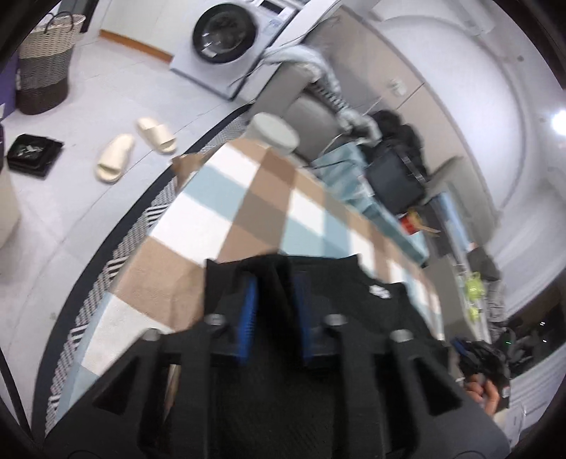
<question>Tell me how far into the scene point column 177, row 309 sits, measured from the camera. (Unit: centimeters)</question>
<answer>16.5 cm</answer>
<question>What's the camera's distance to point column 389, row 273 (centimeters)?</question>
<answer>40.9 cm</answer>
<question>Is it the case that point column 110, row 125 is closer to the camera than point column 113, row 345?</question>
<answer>No</answer>
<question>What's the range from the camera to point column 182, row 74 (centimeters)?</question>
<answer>146.1 cm</answer>
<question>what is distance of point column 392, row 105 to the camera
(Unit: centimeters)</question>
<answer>186.7 cm</answer>
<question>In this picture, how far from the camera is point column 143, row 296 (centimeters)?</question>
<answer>15.3 cm</answer>
